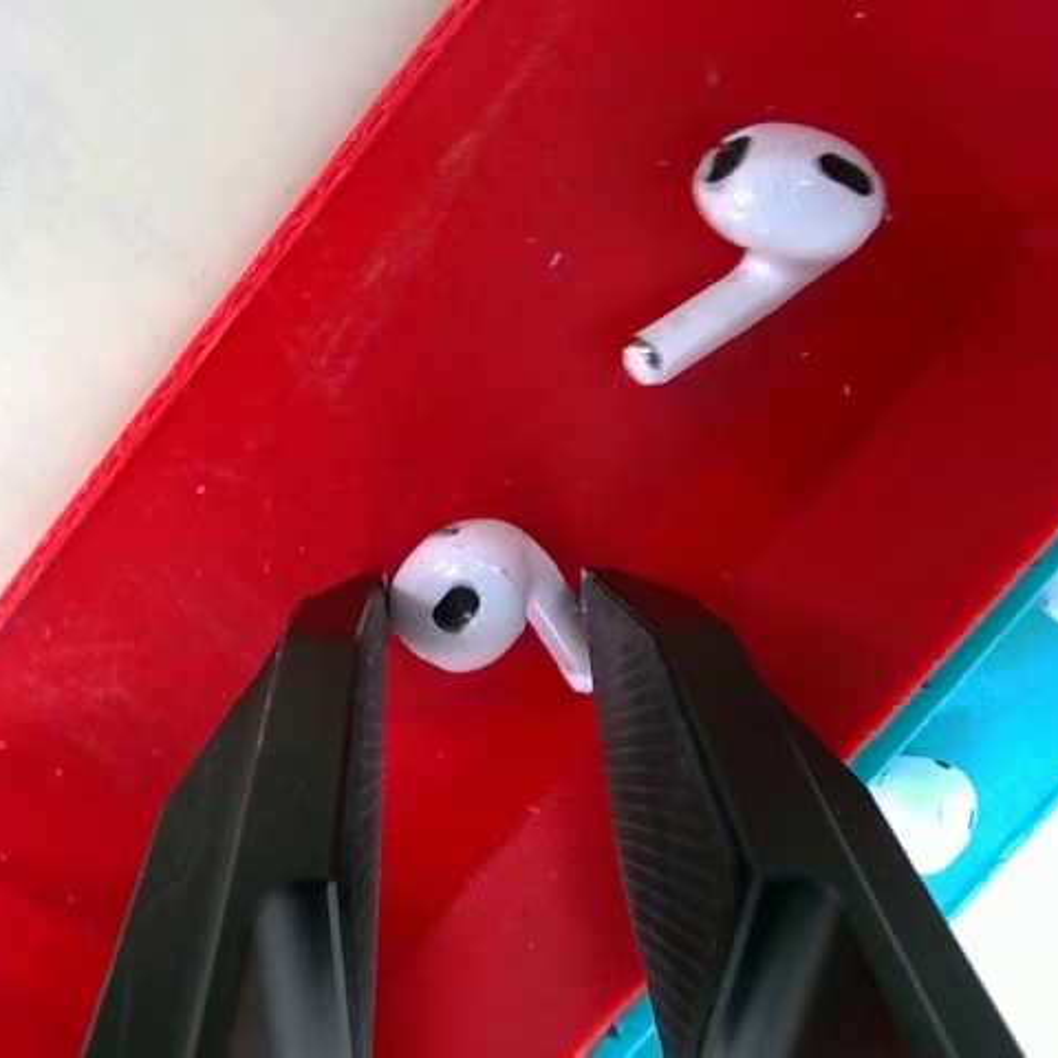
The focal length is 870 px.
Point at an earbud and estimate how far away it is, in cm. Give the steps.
Position in the image: (468, 589)
Edge pixels: (487, 663), (509, 524)
Size in the image = √((509 − 487)² + (663 − 524)²) = 141 px
Actual size ≈ 1.7 cm
Depth = focal length × actual size / size in the image = 870 × 1.7 / 141 = 10.5 cm
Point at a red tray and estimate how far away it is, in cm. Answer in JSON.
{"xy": [851, 479], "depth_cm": 11.2}
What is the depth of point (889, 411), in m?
0.113
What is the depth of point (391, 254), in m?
0.097
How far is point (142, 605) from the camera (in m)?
0.102
